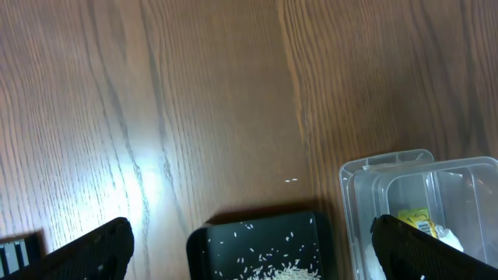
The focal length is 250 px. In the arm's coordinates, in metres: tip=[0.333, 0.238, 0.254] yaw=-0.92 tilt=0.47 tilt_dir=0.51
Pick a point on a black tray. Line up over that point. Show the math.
Black tray: pixel (263, 233)
Spot straight below the gripper: (235, 166)
Offset right in the picture ≈ 0.040 m
Offset up in the picture ≈ -0.096 m
Picture right, in the arm's axes = (cos(yaw), sin(yaw)) = (cos(-0.92), sin(-0.92)) = (0.606, -0.796)
Picture up, in the arm's axes = (-sin(yaw), cos(yaw)) = (0.796, 0.606)
Move = offset right * picture right + offset up * picture up = 0.040 * (0.606, -0.796) + (-0.096) * (0.796, 0.606) = (-0.052, -0.090) m
Goal = tip + move = (0.333, 0.238) + (-0.052, -0.090) = (0.281, 0.148) m
Distance to move = sqrt((-0.052)^2 + (-0.090)^2) = 0.104 m
Lined up already (within 0.02 m)? 0.104 >= 0.02, so no
